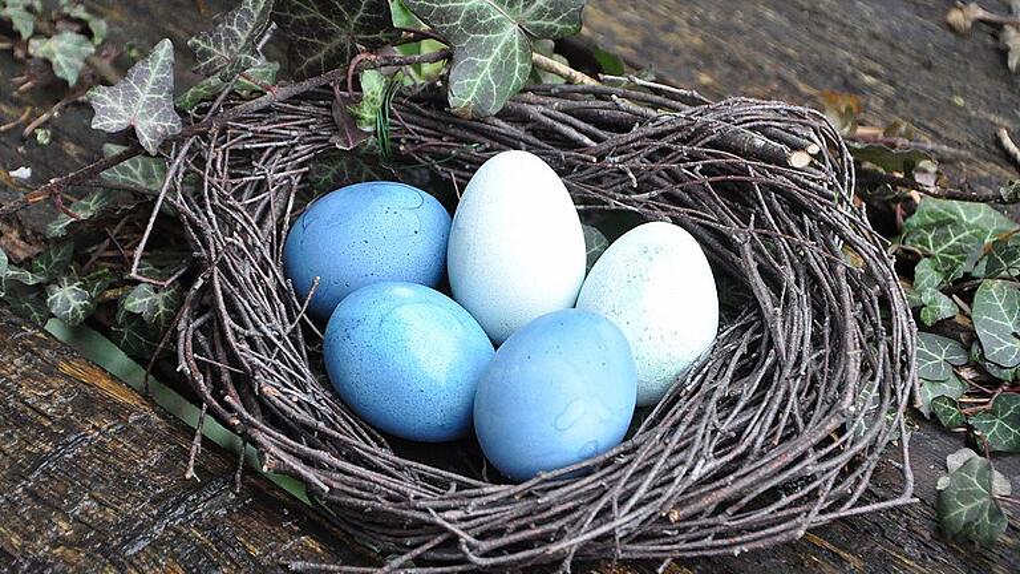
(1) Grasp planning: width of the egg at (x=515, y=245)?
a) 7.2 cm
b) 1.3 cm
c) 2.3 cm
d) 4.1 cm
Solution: d) 4.1 cm
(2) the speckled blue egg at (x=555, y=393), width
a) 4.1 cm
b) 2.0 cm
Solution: a) 4.1 cm
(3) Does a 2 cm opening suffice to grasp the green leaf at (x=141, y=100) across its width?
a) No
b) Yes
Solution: a) No
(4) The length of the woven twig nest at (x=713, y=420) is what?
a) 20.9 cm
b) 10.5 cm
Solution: a) 20.9 cm
